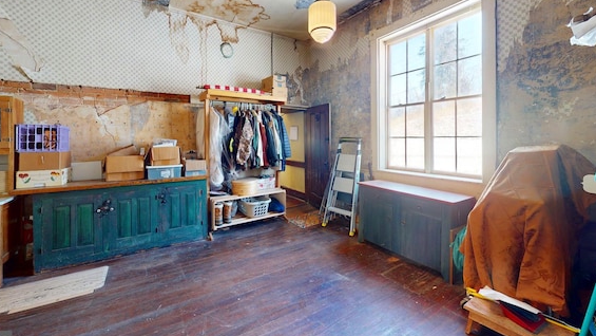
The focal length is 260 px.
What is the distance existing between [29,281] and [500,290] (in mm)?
4001

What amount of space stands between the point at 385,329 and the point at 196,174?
8.75ft

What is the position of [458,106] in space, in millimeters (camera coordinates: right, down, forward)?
(1818, -708, 3021)

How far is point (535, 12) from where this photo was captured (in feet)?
7.63

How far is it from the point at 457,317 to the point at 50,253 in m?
3.80

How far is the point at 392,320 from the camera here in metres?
1.98

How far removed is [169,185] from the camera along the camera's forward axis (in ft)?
10.5

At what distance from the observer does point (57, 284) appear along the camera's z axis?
2.36 m

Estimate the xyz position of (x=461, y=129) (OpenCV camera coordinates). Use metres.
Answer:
(1.84, -0.44, 3.01)

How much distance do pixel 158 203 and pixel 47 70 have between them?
202 centimetres

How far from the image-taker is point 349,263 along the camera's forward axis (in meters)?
2.86

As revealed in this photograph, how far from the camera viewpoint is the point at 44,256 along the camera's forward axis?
8.51 ft

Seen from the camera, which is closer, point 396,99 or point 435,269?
point 435,269

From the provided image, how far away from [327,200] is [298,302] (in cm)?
218

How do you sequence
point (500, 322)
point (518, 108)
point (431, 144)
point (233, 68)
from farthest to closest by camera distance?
point (233, 68), point (431, 144), point (518, 108), point (500, 322)

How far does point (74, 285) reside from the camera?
92.3 inches

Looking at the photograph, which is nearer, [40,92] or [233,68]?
[40,92]

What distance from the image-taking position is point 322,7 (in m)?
2.24

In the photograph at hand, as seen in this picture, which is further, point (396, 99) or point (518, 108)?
point (396, 99)

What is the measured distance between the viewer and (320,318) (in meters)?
1.99

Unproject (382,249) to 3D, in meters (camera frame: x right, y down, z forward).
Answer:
(1.01, 0.98, 3.21)

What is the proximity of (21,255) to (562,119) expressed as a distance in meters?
5.44

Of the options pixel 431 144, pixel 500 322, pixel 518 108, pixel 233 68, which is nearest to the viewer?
pixel 500 322
